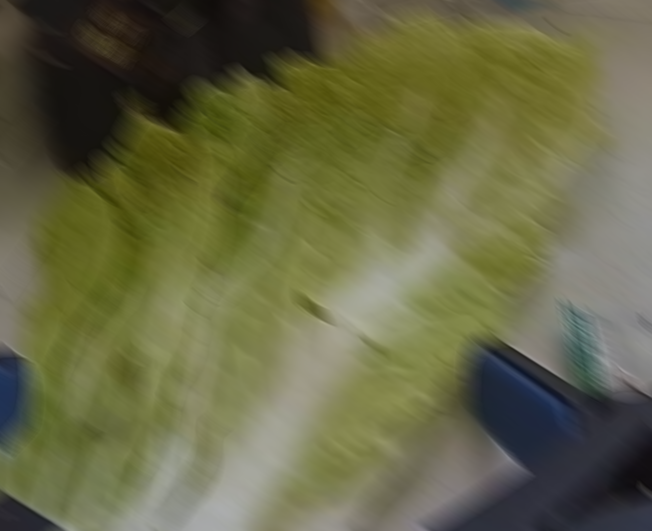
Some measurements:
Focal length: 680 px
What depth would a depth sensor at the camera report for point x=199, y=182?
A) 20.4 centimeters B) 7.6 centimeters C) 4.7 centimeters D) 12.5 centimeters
A)
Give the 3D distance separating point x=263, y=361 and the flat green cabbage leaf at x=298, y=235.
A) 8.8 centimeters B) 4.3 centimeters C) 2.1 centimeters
B)
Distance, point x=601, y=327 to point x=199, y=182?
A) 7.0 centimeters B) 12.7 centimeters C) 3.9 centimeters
B)
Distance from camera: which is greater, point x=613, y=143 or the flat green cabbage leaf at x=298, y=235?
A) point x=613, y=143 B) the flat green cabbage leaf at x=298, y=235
A)
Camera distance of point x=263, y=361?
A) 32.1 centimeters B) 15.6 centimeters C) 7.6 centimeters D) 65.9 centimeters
B)
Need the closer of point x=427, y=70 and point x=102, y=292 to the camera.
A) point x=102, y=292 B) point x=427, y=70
A)
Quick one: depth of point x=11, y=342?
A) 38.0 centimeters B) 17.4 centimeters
B)
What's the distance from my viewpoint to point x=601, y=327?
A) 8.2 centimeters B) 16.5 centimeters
B)
